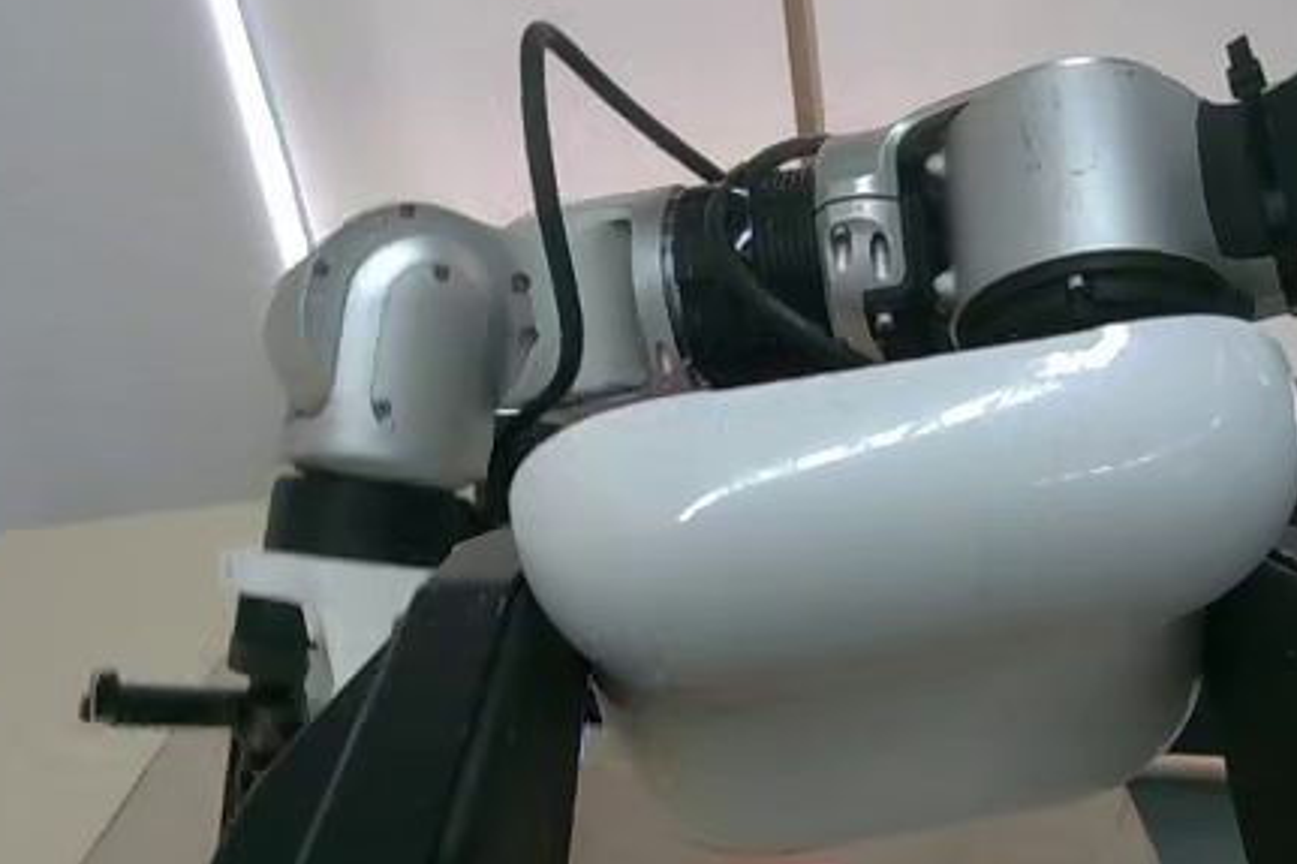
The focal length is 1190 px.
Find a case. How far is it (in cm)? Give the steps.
Pixel: (928, 558)
Opposite edges: (579, 647), (1275, 537)
Size in the image = √((1275 - 579)² + (647 - 537)²) = 705 px
Physical size ≈ 4.7 cm
Distance from the camera = focal length × physical size / size in the image = 1190 × 4.7 / 705 = 7.9 cm
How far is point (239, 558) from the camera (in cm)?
27.5
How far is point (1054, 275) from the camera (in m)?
0.26
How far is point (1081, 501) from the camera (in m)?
0.07
